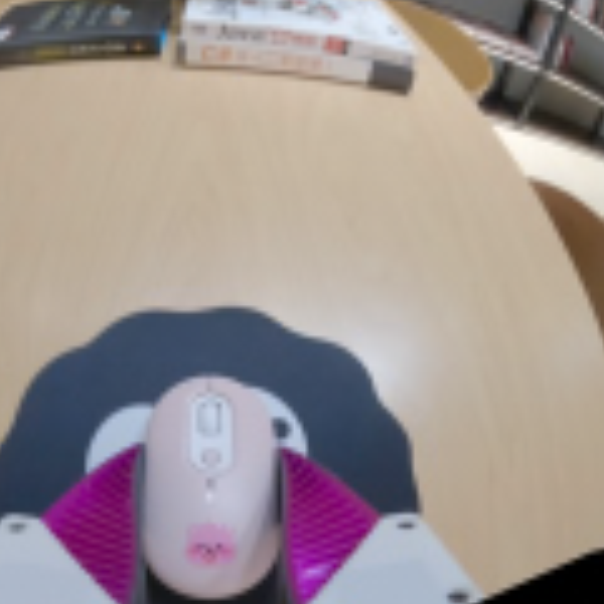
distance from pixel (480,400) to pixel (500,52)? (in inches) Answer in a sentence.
My estimate is 90.3 in.

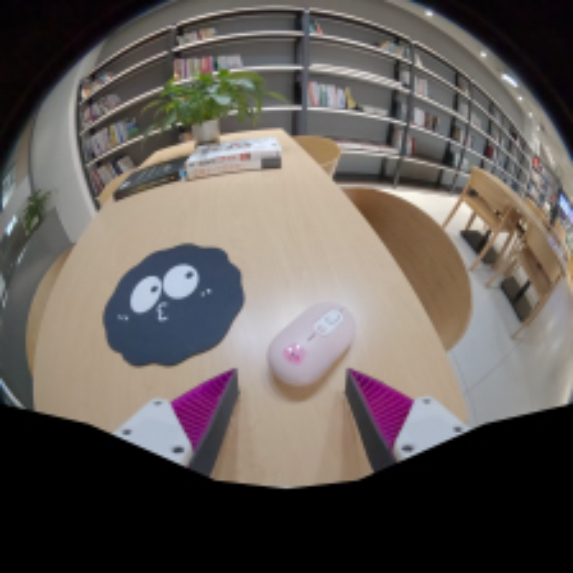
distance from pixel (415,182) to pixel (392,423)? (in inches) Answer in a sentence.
My estimate is 125.0 in.

